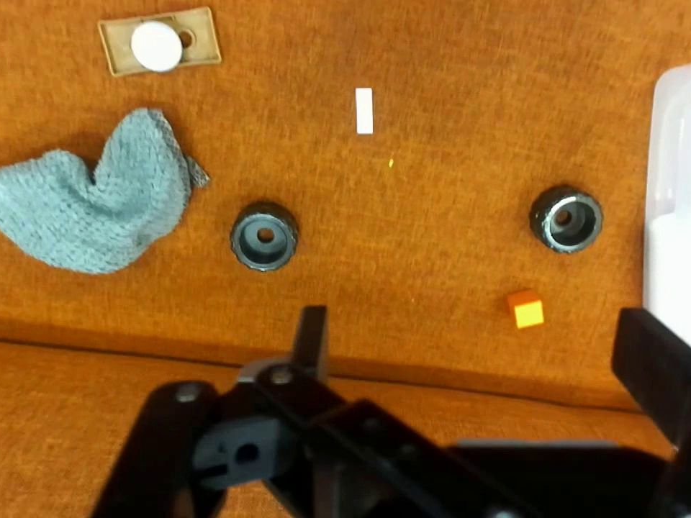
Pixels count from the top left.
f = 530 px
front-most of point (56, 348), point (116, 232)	Point (116, 232).
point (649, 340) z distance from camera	136 millimeters.
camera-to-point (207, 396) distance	109 millimeters.
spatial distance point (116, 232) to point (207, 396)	363 millimeters.
